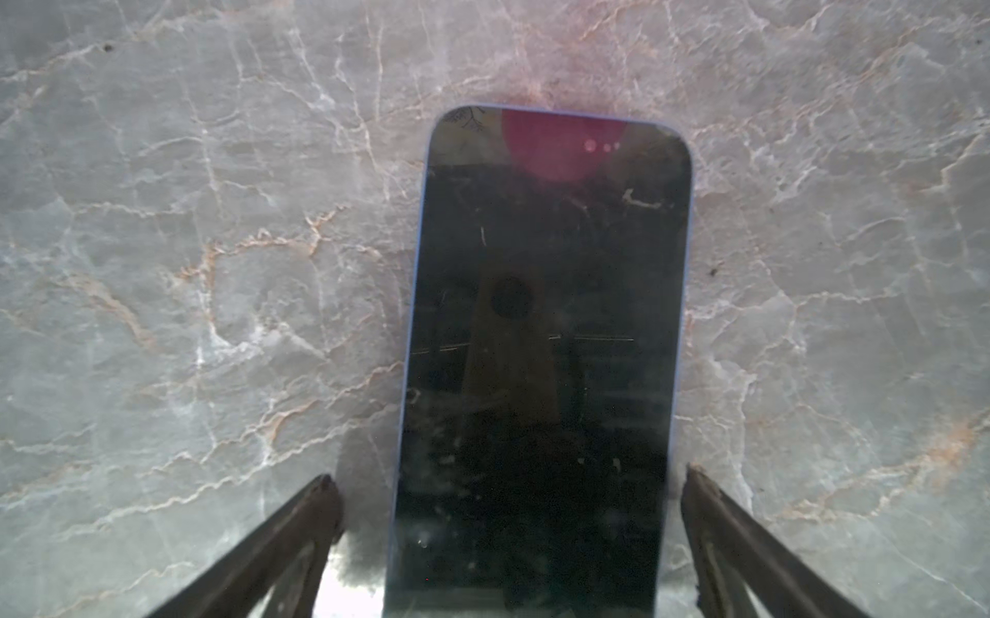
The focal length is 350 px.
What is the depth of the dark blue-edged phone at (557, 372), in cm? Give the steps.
Actual span ≈ 7.0 cm
Edges: (406, 358), (674, 383)
Span in the image = √((674 − 406)² + (383 − 358)²) = 269 px
Distance from the camera = focal length × actual span / span in the image = 350 × 7.0 / 269 = 9.1 cm
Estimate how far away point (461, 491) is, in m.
0.09
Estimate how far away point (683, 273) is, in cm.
9.2
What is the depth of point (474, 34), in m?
0.10
